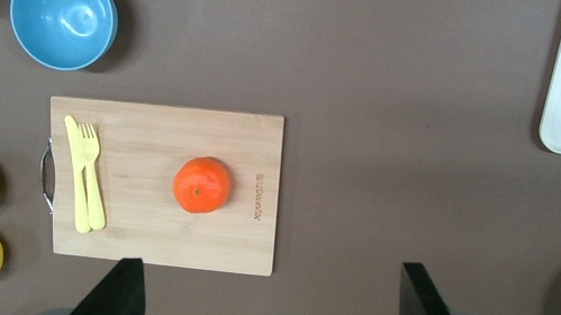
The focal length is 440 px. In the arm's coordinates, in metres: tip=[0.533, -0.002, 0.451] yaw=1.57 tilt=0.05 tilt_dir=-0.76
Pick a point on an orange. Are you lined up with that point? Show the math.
Orange: pixel (202, 183)
Where the gripper would land: (305, 124)
Error right in the image ≈ -0.132 m
Error up in the image ≈ -0.066 m
Image right, in the arm's axes = (cos(yaw), sin(yaw)) = (cos(1.57), sin(1.57)) = (0.001, 1.000)
Image up, in the arm's axes = (-sin(yaw), cos(yaw)) = (-1.000, 0.001)
Move = error right * image right + error up * image up = -0.132 * (0.001, 1.000) + (-0.066) * (-1.000, 0.001) = (0.066, -0.132) m
New position = tip + move = (0.533, -0.002) + (0.066, -0.132) = (0.599, -0.134) m
Length of the move = sqrt(0.066^2 + (-0.132)^2) = 0.148 m
Lined up (within 0.02 m)? 0.148 >= 0.02, so no
